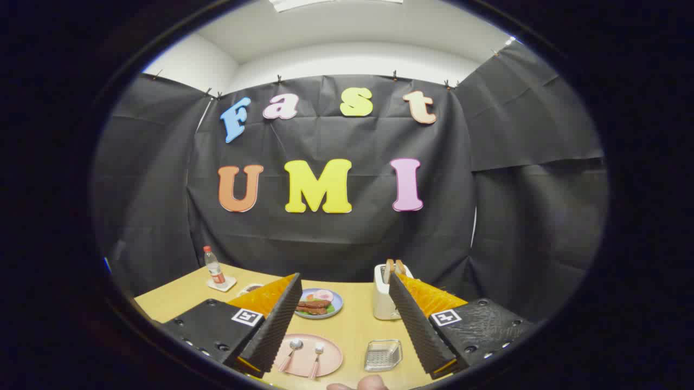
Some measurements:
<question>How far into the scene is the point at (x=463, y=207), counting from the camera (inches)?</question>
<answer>~31.6 in</answer>
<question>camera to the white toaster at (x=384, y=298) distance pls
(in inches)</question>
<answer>~16.5 in</answer>
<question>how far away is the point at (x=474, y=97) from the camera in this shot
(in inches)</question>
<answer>~26.3 in</answer>
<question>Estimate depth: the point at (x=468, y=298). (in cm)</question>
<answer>~66.3 cm</answer>
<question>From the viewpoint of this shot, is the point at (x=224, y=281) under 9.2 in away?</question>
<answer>No</answer>
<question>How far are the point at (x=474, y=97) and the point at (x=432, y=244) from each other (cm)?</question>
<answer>~105.0 cm</answer>
